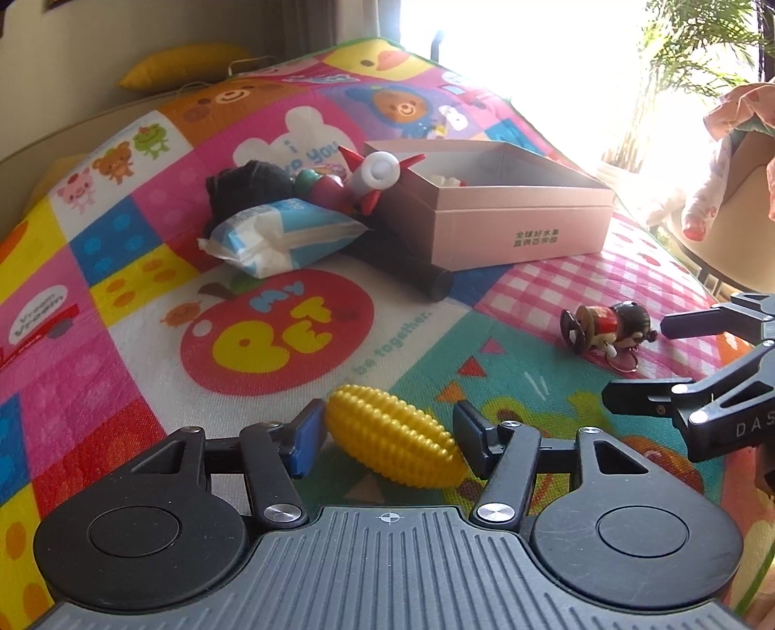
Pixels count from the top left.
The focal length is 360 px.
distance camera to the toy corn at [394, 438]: 123 mm
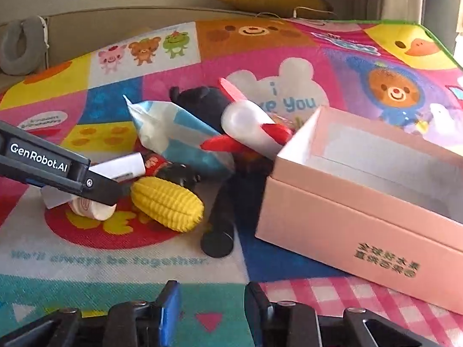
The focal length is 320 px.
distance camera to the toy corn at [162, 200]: 230 mm
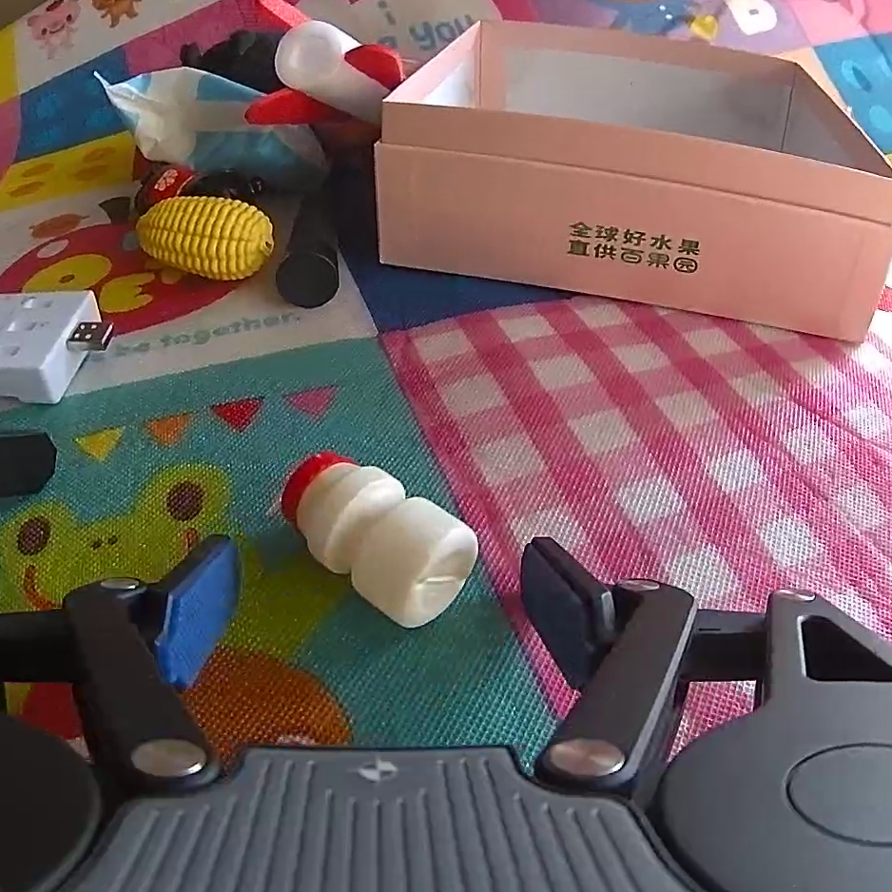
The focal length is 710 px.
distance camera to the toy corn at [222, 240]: 267 mm
